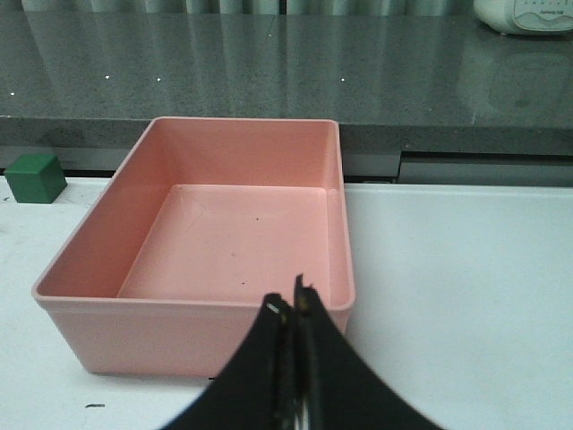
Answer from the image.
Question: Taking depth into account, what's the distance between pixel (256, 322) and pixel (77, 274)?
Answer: approx 336 mm

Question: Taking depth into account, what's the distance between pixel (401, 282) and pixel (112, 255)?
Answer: approx 302 mm

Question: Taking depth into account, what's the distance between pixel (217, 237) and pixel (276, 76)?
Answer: approx 334 mm

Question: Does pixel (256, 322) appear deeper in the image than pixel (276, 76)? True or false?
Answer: False

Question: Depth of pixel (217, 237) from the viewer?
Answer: About 531 mm from the camera.

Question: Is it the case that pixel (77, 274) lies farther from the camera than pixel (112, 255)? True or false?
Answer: False

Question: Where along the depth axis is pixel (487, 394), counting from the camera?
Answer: That's 369 mm.

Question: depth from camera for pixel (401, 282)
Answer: The camera is 474 mm from pixel (401, 282).

